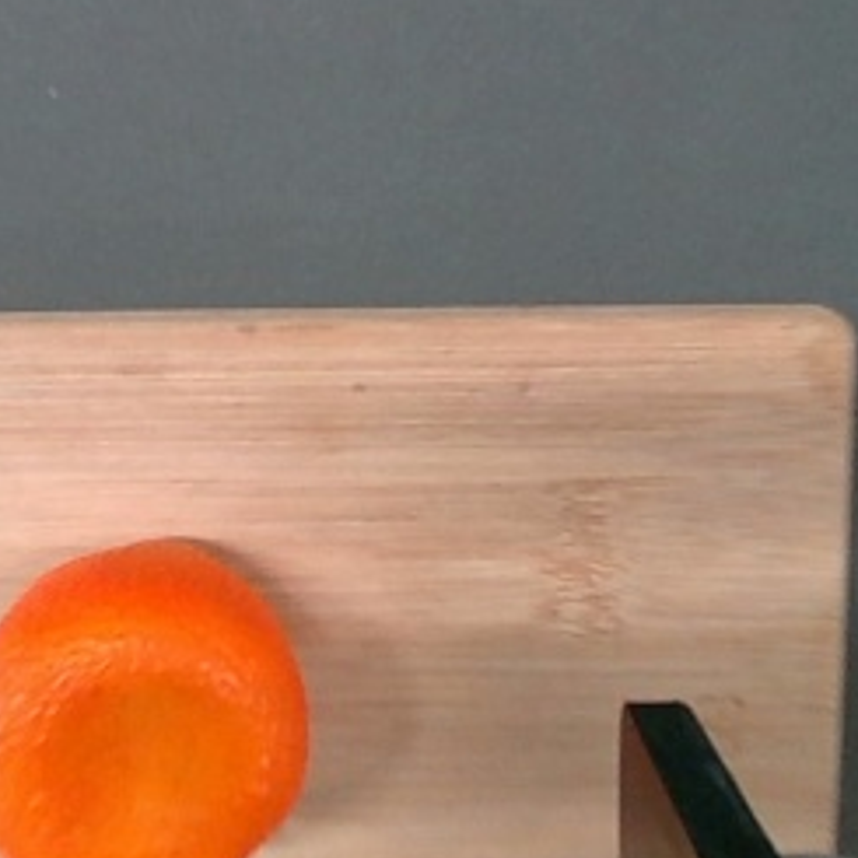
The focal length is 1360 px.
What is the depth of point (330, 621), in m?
0.304
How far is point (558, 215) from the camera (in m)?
0.299
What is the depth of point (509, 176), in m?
0.299
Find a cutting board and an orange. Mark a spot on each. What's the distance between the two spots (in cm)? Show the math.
Cutting board: pixel (527, 520), depth ≈ 29.7 cm
Orange: pixel (138, 740), depth ≈ 25.9 cm
Offset in the image plane ≈ 8.8 cm
Depth offset = 29.7 − 25.9 = 3.8 cm
Distance = √(offset in the image plane² + depth offset²) = √(8.8² + 3.8²) = 9.6 cm
